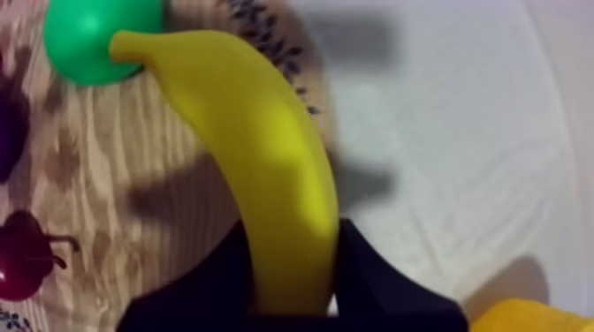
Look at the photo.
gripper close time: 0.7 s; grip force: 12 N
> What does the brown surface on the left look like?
It has a streaky wood-grain pattern.
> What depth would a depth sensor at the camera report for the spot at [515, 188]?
Its depth is about 252 mm.
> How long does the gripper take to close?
The gripper close time is 0.7 s.
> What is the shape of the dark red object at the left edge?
It is rounded, with a thin stem-like piece sticking out to the side.
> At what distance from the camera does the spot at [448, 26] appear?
About 217 mm from the camera.
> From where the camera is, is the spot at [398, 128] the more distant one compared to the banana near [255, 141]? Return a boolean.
True
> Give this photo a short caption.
Yellow banana held by a gripper
